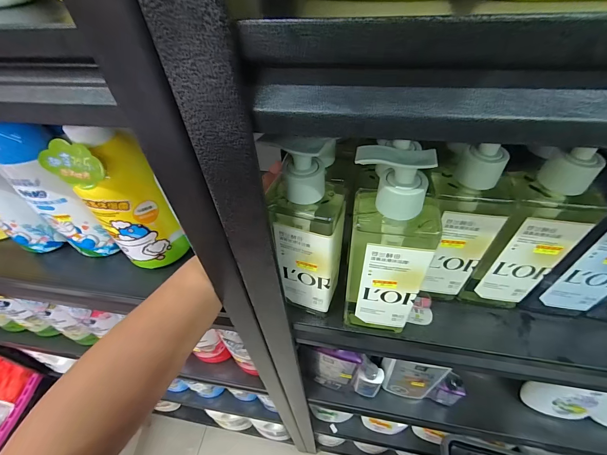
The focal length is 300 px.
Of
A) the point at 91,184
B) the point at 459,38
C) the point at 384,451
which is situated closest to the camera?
the point at 459,38

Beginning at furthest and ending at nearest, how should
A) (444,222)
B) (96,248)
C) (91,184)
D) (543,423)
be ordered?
(543,423), (96,248), (91,184), (444,222)

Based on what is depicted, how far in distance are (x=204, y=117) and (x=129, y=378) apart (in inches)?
9.82

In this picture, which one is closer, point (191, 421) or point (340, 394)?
point (340, 394)

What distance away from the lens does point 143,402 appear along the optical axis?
0.938 feet

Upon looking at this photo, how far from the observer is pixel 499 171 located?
0.801ft

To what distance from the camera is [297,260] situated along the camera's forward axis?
290 millimetres

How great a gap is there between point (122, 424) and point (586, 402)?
0.693 metres

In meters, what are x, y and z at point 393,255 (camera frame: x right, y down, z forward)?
(0.074, 0.023, 0.247)

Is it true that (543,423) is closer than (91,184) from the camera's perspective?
No

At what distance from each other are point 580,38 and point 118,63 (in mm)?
208

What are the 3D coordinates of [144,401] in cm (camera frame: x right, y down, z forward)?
(-15.3, 16.7, 28.6)

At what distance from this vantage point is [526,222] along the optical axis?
0.864 feet

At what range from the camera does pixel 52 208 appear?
375 millimetres

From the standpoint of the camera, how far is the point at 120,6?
135 mm

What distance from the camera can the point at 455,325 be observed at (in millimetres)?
354

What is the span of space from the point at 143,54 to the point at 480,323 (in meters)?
0.405

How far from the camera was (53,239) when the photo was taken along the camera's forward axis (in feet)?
1.471

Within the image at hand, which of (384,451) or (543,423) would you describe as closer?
(543,423)

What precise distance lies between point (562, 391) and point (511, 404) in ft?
0.342

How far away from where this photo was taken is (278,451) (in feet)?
4.195

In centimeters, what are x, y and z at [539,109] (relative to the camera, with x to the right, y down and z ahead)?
(11.0, -5.5, 13.9)

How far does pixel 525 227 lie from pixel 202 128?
27.9 centimetres
